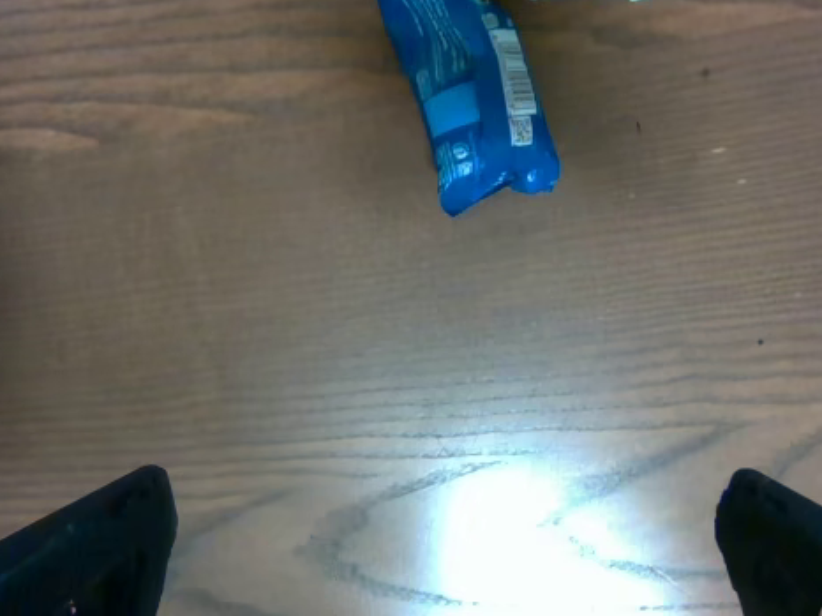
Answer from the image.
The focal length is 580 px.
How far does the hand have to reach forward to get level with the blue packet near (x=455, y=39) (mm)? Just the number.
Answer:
185
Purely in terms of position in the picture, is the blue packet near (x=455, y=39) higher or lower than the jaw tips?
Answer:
Higher.
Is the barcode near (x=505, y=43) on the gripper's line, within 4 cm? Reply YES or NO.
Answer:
NO.
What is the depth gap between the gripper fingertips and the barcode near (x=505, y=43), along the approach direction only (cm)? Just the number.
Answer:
18.4
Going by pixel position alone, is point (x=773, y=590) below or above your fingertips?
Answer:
Below.
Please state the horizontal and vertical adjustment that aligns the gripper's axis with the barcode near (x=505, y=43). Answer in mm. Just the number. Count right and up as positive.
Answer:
[26, 63]
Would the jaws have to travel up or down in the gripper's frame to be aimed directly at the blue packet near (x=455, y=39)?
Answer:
up
